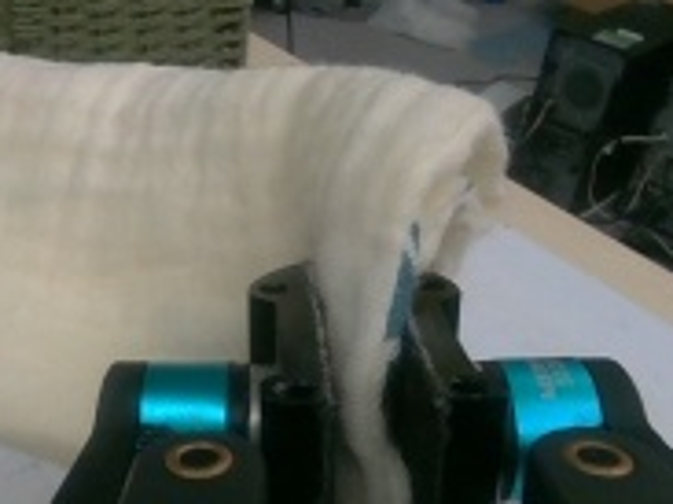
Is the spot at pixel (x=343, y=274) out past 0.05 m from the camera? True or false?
True
